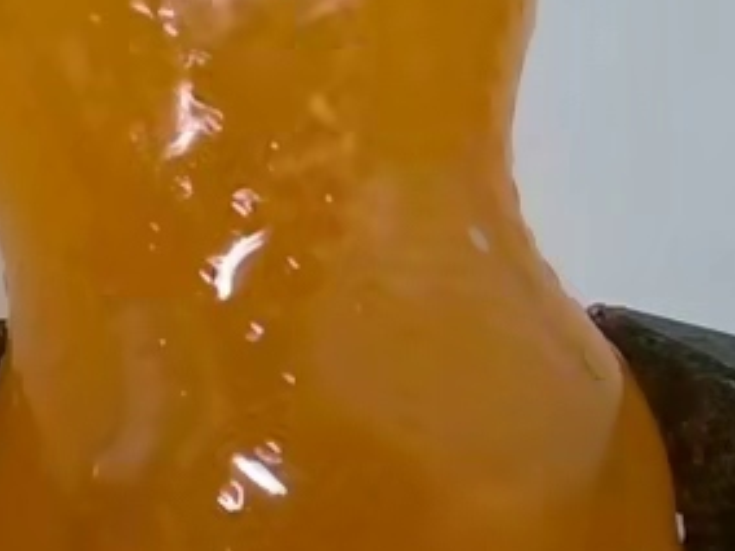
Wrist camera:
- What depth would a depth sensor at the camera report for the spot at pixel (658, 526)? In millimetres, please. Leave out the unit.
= 76
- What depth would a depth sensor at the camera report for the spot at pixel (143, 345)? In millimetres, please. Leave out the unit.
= 69
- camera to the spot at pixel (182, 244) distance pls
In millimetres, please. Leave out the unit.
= 70
